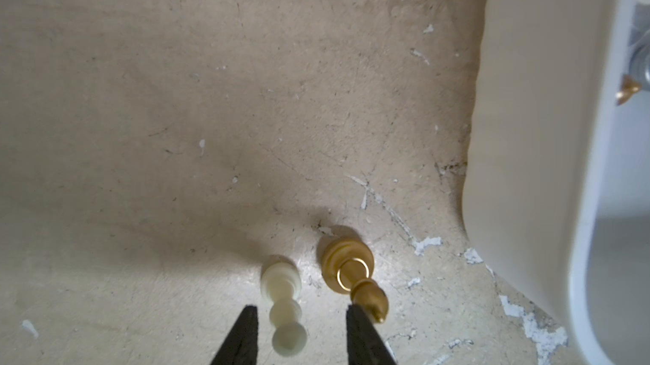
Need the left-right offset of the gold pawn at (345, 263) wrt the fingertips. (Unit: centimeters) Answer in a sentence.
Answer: The off-center distance of the gold pawn at (345, 263) from the gripper centerline is 1.8 cm right.
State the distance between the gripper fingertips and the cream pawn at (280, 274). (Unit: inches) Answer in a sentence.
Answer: The separation between the fingertips and the cream pawn at (280, 274) measures 1.5 in.
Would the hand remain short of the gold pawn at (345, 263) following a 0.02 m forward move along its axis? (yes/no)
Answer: yes
